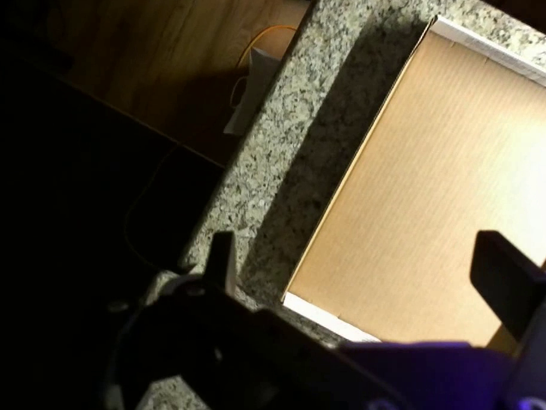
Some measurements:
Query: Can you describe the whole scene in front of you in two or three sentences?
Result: A shallow brown cardboard box with pale edges sits on a speckled granite-like counter, lit brightly from the right. Dark gripper parts reach in from the bottom and right edges. Past the counter's edge it is very dark, with a wooden floor and a thin orange-yellow cord visible near the top.
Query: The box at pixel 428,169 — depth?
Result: around 563 millimetres
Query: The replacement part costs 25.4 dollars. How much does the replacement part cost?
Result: The replacement part costs 25.4 dollars.
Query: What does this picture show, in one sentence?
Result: It shows a shallow cardboard box on a speckled stone worktop, with dark gripper parts at the bottom of the view.
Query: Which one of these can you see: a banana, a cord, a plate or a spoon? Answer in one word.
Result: Cord
